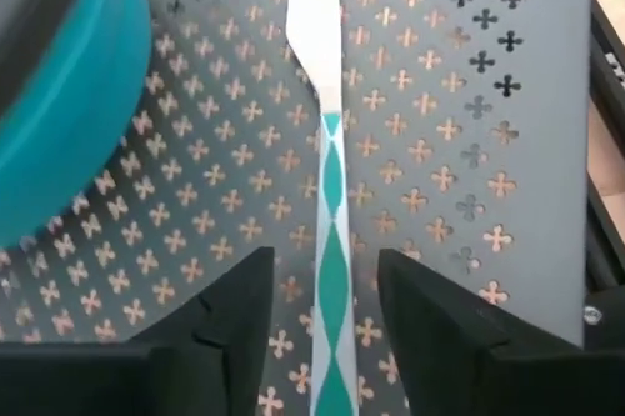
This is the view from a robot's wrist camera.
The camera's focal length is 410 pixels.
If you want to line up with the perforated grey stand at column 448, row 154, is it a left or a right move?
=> It's right for the perforated grey stand at column 448, row 154.
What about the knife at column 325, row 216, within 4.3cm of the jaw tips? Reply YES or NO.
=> YES
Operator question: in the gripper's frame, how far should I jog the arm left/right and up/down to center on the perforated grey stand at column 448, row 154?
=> Go 1in right and 1in up.
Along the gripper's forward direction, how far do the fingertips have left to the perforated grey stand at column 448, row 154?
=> The perforated grey stand at column 448, row 154 is 1in ahead.
